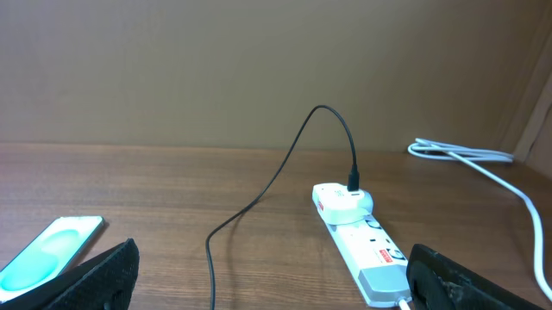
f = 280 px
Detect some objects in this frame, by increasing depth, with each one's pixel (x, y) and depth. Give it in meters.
1. white power strip: [377, 266], 0.304 m
2. white plug adapter: [335, 205], 0.357 m
3. white power cord: [423, 148], 0.619 m

